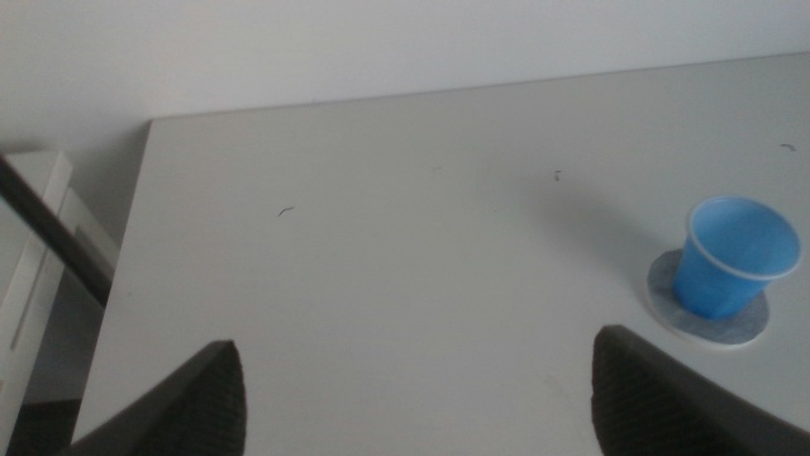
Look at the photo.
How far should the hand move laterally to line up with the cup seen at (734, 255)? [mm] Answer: Roughly 227 mm to the right.
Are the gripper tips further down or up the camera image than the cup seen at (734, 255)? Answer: The gripper tips are further down in the camera image.
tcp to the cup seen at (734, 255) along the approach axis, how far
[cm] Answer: Looks like 26.5 cm.
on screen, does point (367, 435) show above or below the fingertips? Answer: In the picture, point (367, 435) is below the fingertips.
